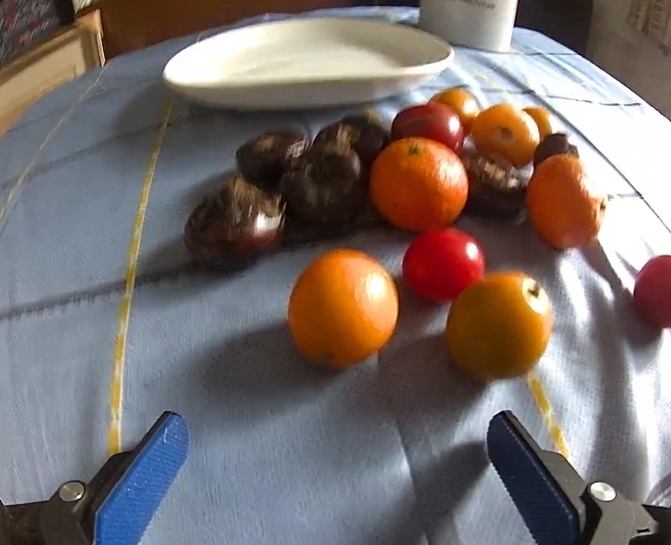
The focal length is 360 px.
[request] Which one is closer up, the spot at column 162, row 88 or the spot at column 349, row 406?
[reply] The spot at column 349, row 406.
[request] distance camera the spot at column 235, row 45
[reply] 0.337 metres.
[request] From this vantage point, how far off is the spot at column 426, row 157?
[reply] 0.148 metres.
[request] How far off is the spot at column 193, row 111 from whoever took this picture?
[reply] 0.266 metres.
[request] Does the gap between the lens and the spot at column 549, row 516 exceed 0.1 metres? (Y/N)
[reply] N.
